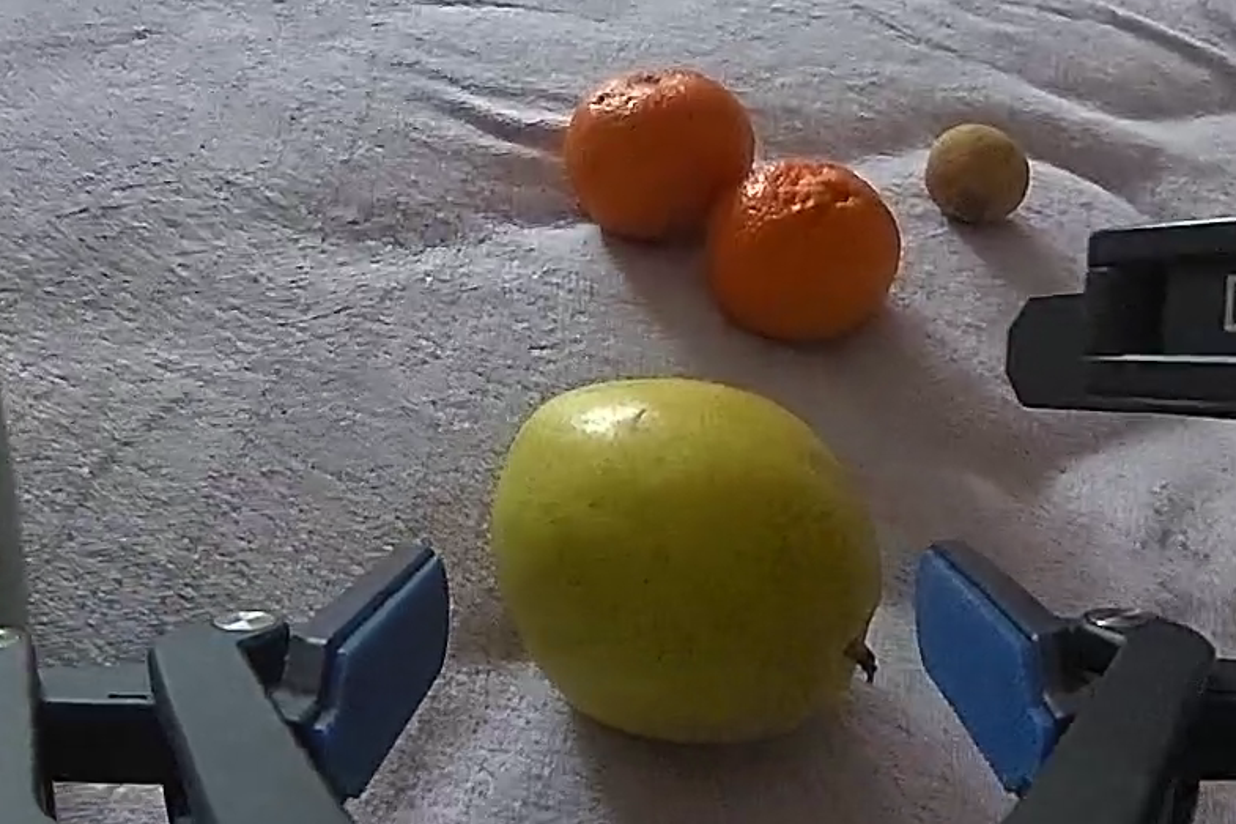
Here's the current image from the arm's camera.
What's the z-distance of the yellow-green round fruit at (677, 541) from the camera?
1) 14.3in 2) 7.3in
2

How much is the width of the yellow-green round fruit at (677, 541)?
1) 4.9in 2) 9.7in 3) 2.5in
3

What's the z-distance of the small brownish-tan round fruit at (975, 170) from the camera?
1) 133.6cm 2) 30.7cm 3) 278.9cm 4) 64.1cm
2

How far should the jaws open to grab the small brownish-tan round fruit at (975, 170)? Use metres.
0.028m

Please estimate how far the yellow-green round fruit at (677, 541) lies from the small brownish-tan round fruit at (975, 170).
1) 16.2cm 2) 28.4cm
1

